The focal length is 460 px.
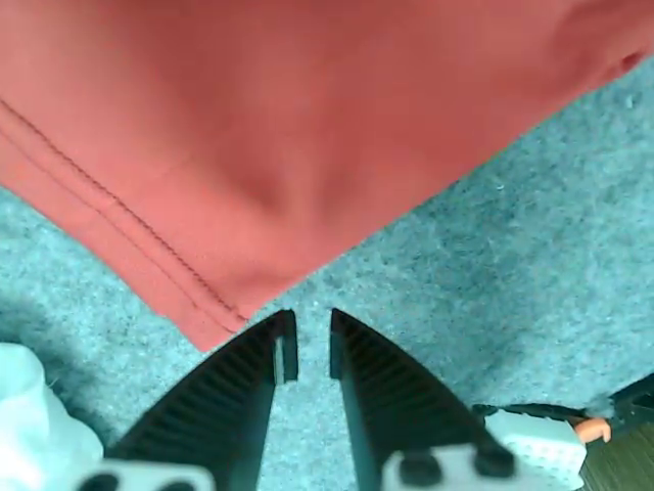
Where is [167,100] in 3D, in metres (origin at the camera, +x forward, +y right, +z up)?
(0.131, -0.045, 0.041)

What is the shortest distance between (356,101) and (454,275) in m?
0.083

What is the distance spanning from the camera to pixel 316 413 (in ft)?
0.713

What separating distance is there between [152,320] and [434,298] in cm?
11.0

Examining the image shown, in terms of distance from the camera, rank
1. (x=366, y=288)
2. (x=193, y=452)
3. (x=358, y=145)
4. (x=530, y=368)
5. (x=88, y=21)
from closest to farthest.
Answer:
(x=193, y=452) → (x=88, y=21) → (x=358, y=145) → (x=366, y=288) → (x=530, y=368)

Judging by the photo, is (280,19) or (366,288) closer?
(280,19)

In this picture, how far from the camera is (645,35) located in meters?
0.132

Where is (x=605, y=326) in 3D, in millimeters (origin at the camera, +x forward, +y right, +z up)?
(213, 128, -37)

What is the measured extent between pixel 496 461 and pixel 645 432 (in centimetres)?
25.3

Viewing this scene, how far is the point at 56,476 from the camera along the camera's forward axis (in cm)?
15.4

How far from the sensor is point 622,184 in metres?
0.168

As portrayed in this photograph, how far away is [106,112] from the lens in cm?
13.0

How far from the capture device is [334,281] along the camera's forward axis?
175 mm

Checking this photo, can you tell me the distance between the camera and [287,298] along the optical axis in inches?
6.95

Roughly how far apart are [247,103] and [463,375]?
15.9cm

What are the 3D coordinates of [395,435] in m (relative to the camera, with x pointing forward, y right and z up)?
(0.082, 0.012, -0.033)

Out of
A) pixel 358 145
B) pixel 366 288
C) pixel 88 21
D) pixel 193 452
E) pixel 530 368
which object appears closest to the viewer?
pixel 193 452

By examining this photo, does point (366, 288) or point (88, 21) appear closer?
point (88, 21)

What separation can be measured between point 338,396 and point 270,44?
0.152 metres

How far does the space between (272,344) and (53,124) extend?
0.088 meters

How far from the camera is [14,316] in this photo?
0.164m

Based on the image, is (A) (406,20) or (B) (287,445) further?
(B) (287,445)

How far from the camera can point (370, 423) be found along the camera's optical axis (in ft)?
0.277
